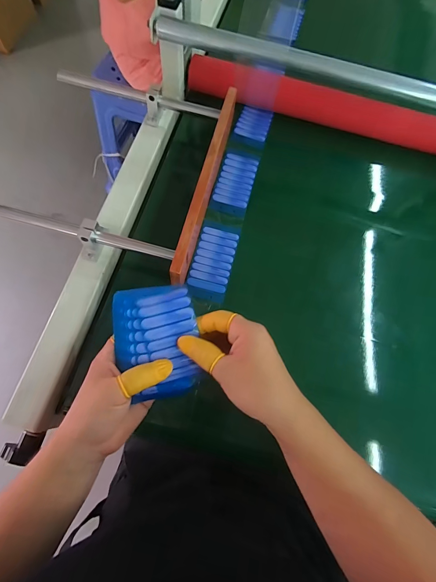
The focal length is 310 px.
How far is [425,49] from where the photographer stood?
4.488 ft

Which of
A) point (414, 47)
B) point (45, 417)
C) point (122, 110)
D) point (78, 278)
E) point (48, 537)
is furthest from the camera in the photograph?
point (414, 47)

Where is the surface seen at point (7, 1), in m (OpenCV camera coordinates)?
(-1.070, -1.471, 1.564)

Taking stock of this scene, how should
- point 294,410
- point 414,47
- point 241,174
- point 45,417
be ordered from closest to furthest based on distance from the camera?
point 294,410
point 45,417
point 241,174
point 414,47

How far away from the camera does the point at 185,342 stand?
0.979 feet

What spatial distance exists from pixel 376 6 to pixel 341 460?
195.1 centimetres

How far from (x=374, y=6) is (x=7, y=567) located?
2.131m

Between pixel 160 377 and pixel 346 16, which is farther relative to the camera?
pixel 346 16

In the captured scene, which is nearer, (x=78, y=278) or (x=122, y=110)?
(x=78, y=278)

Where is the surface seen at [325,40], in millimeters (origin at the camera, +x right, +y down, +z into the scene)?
(560, -1297, 1595)

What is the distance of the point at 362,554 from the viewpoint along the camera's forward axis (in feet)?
0.839

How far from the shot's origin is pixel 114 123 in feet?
3.327

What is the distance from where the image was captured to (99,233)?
38.3cm

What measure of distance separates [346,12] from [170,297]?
1911 millimetres

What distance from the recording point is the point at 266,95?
1.660 ft

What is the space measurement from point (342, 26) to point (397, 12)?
0.842 feet

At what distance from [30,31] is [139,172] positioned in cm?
203.2

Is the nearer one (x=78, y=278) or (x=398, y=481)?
(x=78, y=278)

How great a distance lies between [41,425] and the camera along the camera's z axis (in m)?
0.333

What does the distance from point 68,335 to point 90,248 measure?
11.2 cm

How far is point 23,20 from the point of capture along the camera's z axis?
167.2 centimetres

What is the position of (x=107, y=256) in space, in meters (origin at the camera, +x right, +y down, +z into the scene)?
(-0.144, -0.044, 0.401)

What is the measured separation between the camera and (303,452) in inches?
10.23
